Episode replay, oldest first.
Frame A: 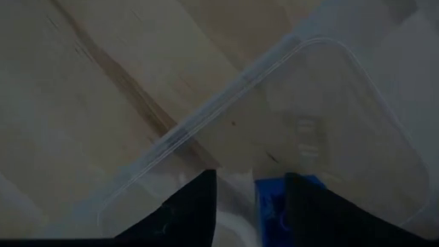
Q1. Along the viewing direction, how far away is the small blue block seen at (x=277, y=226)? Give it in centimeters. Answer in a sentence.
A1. It's roughly 14.0 centimeters from the lens.

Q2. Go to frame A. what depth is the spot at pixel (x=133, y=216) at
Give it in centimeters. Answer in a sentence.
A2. It's 16.1 centimeters away.

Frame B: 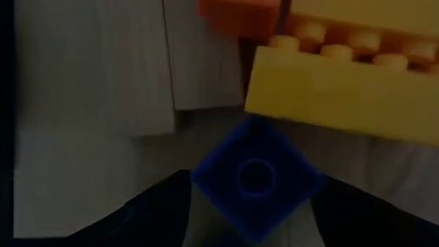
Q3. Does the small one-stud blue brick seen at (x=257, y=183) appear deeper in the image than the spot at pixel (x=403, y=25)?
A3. Yes.

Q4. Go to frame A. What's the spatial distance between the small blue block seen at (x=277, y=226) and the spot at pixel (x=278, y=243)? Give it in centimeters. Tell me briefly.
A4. Around 1.0 centimeters.

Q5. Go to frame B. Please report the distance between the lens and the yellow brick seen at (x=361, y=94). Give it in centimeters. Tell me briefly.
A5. Estimated at 7.0 centimeters.

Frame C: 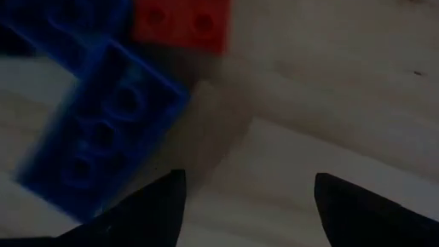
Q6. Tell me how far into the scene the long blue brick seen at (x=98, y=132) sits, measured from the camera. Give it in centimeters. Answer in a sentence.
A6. It's roughly 9.8 centimeters from the lens.

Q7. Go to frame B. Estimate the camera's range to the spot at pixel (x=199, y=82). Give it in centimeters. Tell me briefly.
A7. 8.9 centimeters or so.

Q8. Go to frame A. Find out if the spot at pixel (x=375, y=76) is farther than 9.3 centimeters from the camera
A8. Yes.

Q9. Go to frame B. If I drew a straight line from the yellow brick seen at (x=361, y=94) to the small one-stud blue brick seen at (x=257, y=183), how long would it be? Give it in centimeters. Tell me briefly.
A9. About 4.1 centimeters apart.

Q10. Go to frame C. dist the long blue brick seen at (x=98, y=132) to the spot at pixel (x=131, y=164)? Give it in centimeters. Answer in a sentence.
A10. The distance is about 1.6 centimeters.

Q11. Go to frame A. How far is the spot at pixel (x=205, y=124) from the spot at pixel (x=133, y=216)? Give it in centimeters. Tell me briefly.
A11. Just about 6.8 centimeters.

